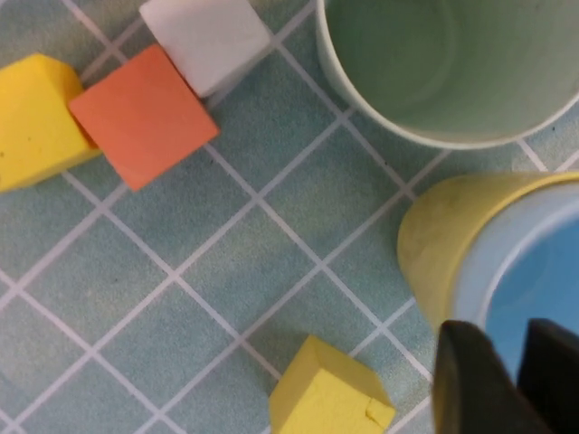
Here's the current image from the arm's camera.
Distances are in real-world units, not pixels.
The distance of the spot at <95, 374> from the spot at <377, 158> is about 15 cm.
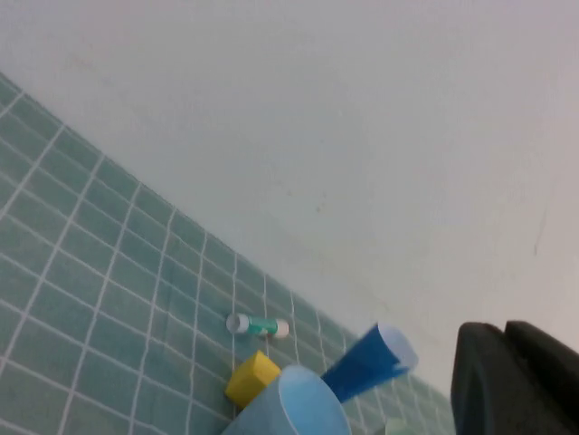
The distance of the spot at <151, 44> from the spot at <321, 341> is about 41 cm.
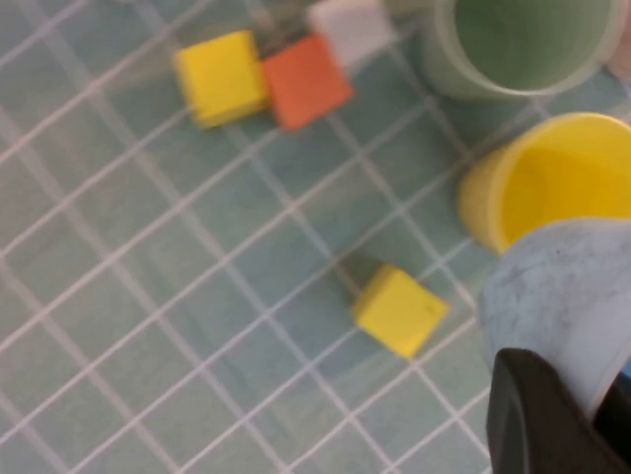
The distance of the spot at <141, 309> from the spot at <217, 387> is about 6 cm.
